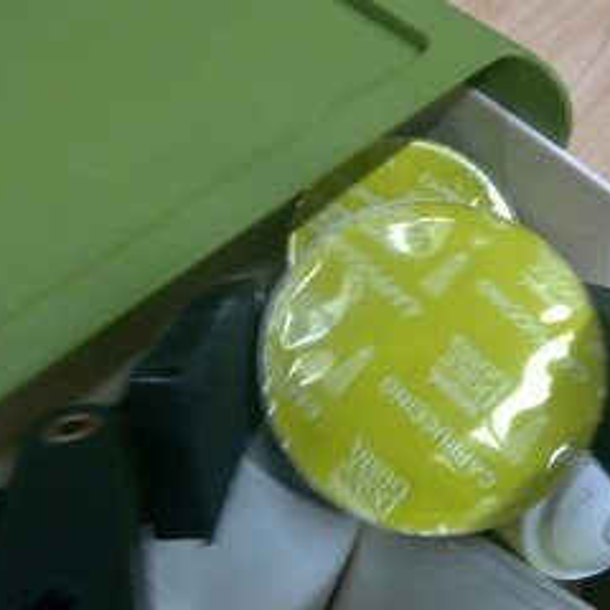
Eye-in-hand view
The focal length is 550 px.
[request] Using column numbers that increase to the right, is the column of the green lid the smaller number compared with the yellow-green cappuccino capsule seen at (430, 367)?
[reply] yes
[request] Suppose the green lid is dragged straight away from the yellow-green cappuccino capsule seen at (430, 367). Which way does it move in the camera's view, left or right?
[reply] left
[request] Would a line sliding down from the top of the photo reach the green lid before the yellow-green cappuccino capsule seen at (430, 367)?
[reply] yes
